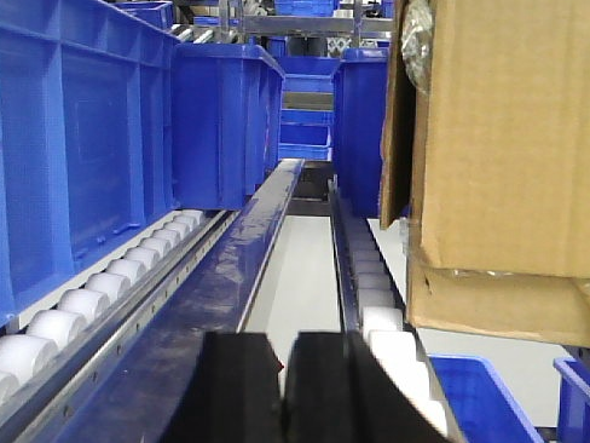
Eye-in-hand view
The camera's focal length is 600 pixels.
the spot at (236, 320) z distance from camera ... 13.1 in
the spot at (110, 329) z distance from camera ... 14.0 in
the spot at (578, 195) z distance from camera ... 11.1 in
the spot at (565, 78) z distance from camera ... 10.7 in
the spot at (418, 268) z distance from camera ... 12.5 in
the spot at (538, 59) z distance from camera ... 10.7 in
